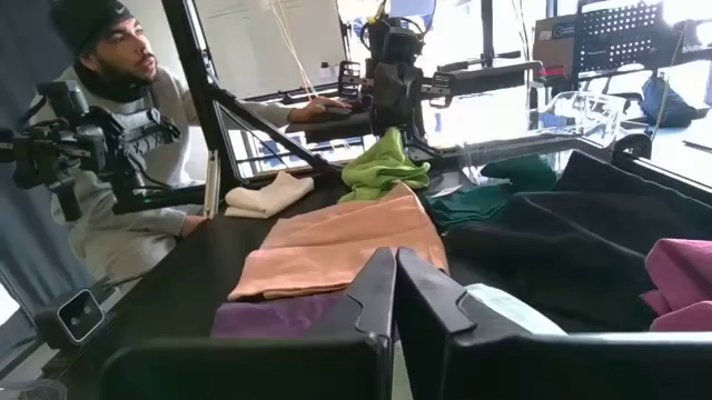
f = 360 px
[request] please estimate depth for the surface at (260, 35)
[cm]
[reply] 330.5
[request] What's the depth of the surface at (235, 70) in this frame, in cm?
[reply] 344.7
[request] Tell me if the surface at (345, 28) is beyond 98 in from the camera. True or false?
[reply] True.
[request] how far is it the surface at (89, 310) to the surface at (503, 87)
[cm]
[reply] 109.9
